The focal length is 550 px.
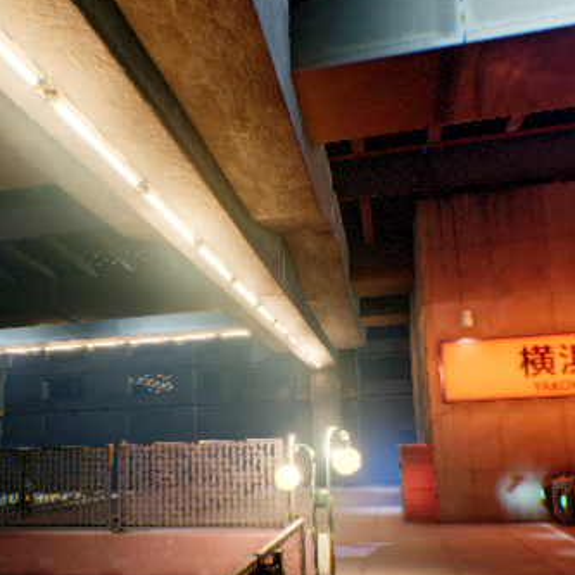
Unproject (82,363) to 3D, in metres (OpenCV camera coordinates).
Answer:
(-16.62, 6.35, 43.79)

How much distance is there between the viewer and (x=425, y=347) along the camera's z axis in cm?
1500

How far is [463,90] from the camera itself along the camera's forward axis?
959cm

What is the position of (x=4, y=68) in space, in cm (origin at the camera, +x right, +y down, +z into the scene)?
(-305, -228, 631)

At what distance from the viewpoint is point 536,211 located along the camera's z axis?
15444mm

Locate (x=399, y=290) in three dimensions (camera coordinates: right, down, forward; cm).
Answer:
(412, 29, 2074)

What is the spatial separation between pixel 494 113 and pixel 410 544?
8.27 meters

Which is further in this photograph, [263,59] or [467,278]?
[467,278]

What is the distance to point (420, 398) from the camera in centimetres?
1912

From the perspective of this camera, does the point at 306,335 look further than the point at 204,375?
No

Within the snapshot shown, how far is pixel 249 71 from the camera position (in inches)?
298

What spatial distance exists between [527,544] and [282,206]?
27.1 feet

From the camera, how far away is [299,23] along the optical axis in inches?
362

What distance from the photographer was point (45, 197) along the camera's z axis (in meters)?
15.8

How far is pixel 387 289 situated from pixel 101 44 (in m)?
15.6

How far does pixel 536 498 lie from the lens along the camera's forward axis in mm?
13383

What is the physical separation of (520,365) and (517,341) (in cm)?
64

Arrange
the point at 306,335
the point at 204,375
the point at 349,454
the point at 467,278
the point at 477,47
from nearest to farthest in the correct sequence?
the point at 349,454, the point at 477,47, the point at 467,278, the point at 306,335, the point at 204,375

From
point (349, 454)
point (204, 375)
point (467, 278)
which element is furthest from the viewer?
point (204, 375)

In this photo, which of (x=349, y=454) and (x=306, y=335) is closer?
(x=349, y=454)

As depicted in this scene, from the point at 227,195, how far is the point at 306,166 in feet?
4.84

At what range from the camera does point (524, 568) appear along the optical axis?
834cm

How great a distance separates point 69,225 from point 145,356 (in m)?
26.1
